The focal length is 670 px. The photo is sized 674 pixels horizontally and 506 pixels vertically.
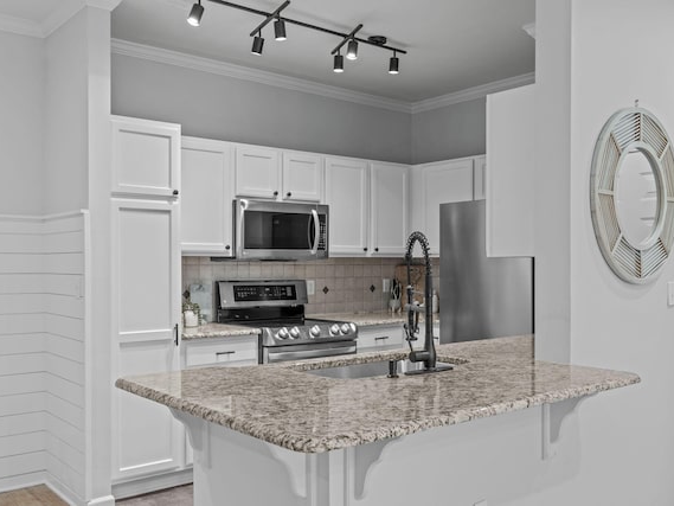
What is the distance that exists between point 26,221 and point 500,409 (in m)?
3.22

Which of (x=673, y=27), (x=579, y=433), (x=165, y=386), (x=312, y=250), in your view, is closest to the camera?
(x=165, y=386)

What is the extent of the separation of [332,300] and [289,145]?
4.33 feet

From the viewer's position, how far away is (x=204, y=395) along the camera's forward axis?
74.7 inches

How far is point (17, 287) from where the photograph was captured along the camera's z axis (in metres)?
3.93

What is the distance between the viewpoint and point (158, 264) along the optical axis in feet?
12.9

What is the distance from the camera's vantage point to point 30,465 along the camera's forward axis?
3919 mm

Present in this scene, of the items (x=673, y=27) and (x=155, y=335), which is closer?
(x=673, y=27)

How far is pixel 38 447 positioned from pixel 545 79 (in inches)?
136

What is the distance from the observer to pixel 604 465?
271 centimetres

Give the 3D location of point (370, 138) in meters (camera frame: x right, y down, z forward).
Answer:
(0.29, -1.00, 5.82)

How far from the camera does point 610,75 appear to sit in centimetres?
281

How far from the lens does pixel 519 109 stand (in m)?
2.80

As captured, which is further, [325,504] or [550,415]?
[550,415]

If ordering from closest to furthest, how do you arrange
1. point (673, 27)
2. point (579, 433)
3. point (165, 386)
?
point (165, 386) → point (579, 433) → point (673, 27)

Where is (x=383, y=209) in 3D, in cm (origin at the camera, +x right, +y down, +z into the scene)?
(38, -36, 543)

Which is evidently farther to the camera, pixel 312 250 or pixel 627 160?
pixel 312 250

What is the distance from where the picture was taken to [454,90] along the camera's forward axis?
18.4 feet

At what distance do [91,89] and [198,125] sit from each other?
1.25m

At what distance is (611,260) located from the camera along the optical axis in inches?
109

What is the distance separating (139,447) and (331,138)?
2898 mm

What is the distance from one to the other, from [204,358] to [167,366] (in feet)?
0.91

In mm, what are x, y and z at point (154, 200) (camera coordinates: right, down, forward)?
(-1084, -310, 3935)
